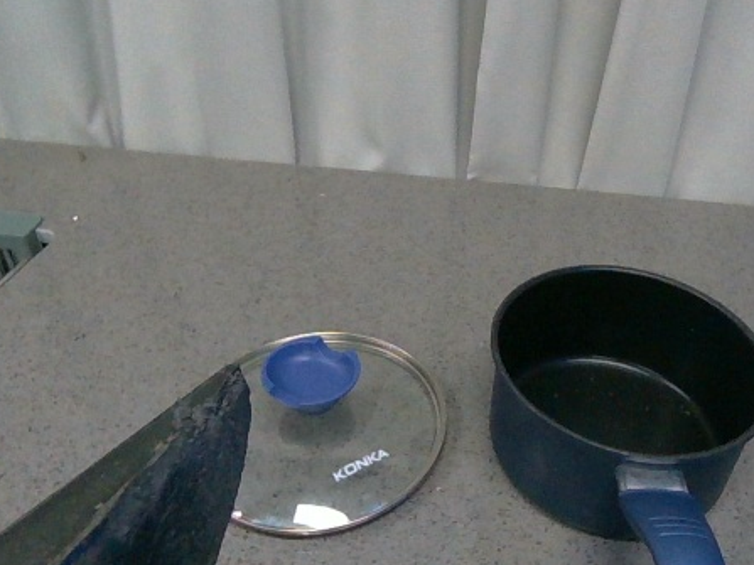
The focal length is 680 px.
Query: From the wrist camera view, how far is the pot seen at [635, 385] from the fingertips, in cm? Just the number.
Result: 40.6
